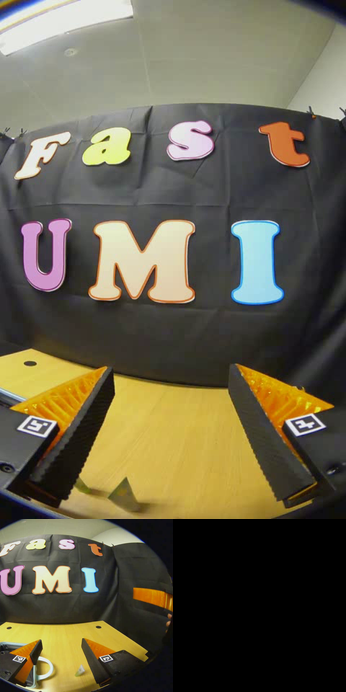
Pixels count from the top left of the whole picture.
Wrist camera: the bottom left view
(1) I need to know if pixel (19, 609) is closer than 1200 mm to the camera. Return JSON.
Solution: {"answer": true}
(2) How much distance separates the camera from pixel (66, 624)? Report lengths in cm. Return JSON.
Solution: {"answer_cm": 66.6}
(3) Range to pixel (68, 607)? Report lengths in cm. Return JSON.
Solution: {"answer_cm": 67.0}
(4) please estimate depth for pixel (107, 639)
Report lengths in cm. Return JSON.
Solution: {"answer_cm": 48.1}
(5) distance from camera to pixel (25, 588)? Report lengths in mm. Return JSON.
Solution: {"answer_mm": 478}
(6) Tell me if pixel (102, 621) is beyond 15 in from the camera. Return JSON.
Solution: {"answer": true}
